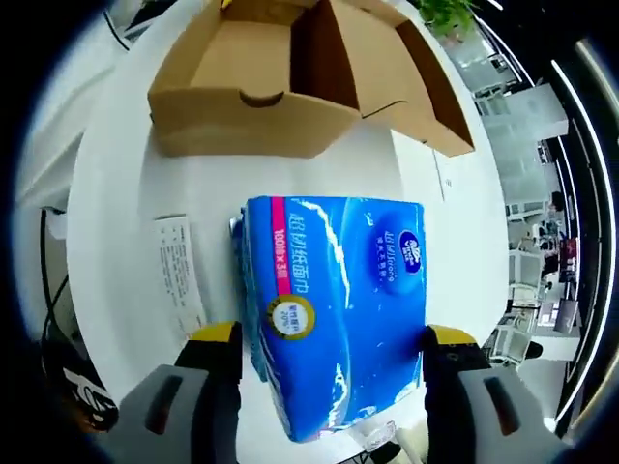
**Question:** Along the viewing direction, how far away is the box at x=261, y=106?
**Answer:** The box at x=261, y=106 appears at a camera distance of 0.108 m.

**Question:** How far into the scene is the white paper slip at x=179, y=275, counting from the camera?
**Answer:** The scene depth at the white paper slip at x=179, y=275 is 0.098 m.

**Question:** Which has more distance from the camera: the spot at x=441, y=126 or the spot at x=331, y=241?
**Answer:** Out of the spot at x=331, y=241 and the spot at x=441, y=126, the one further from the camera is the spot at x=441, y=126.

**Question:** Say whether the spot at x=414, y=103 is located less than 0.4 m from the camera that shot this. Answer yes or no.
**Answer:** yes

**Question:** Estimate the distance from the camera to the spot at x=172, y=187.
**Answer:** Looking through the camera, the spot at x=172, y=187 is about 0.146 m away.

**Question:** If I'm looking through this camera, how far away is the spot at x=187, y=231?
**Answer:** The z-distance from the camera to the spot at x=187, y=231 is 0.103 m.

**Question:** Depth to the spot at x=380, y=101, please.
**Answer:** In this image, the depth of the spot at x=380, y=101 is roughly 0.143 m.

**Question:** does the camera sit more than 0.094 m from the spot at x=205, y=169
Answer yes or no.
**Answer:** yes

